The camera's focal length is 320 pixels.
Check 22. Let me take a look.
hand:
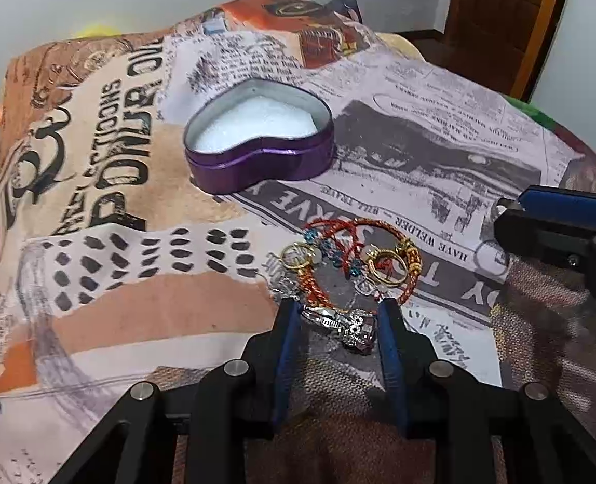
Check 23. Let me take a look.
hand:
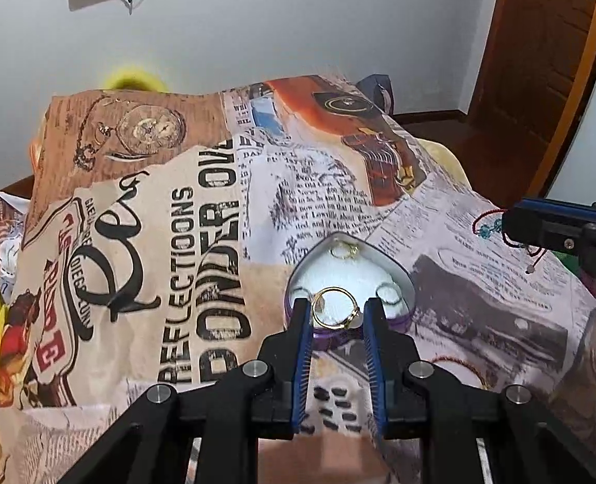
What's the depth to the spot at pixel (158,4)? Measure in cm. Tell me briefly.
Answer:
I'd say 90.7 cm.
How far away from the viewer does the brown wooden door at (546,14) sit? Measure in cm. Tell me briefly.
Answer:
Maybe 101.5 cm.
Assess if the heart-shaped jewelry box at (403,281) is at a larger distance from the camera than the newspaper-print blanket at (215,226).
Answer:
No.
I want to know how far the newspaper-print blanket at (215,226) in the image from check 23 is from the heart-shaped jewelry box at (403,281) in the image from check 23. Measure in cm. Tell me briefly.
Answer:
I get 18.0 cm.
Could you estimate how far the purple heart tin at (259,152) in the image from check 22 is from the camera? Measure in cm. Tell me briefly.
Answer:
Roughly 19.2 cm from the viewpoint.
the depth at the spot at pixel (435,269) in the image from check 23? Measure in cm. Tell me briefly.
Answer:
The spot at pixel (435,269) in the image from check 23 sits about 28.6 cm away.
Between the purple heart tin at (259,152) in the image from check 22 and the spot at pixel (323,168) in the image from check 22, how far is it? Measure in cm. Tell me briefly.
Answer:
Straight line: 4.5 cm.
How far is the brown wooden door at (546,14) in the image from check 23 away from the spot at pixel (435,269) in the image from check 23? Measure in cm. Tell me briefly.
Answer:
About 192.9 cm.
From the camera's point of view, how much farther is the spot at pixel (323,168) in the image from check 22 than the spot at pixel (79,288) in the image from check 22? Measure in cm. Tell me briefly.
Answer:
It's 7.2 cm farther away.
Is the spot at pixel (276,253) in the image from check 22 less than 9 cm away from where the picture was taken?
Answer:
No.
